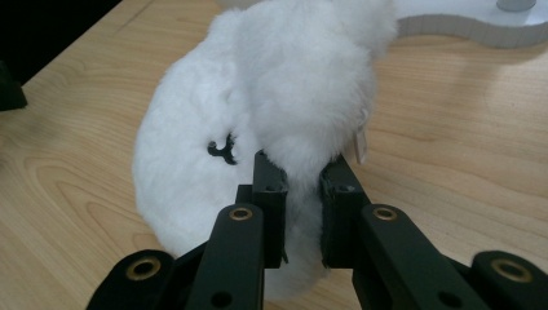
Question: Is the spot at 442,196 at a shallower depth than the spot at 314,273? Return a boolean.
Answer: False

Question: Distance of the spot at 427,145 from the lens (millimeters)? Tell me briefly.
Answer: 161 millimeters, roughly.

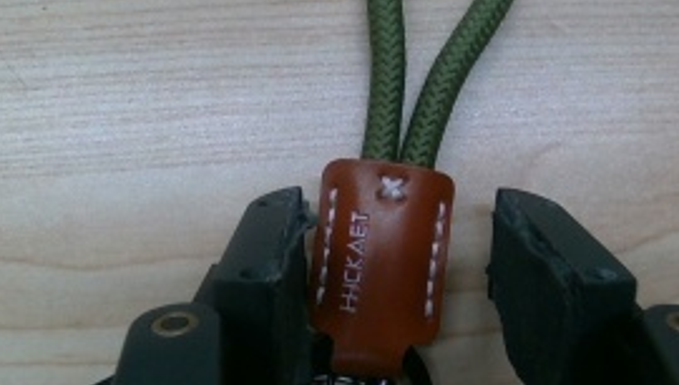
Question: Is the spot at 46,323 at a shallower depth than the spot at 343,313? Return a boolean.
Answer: False

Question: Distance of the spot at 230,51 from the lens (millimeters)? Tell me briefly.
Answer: 116 millimeters, roughly.

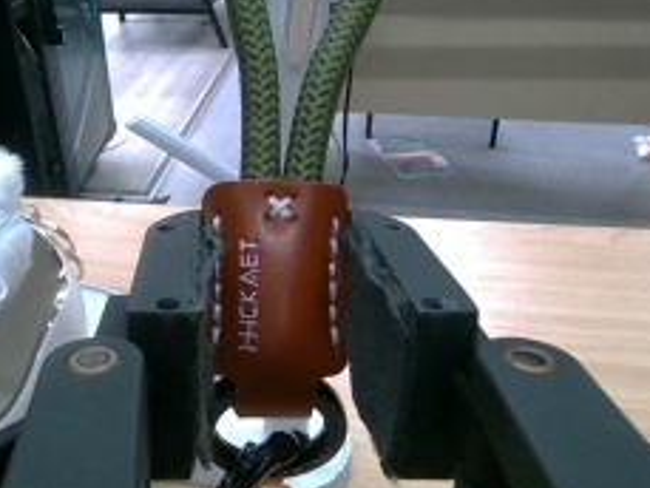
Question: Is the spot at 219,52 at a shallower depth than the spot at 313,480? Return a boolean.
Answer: False

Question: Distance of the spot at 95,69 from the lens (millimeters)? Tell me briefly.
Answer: 1808 millimeters, roughly.

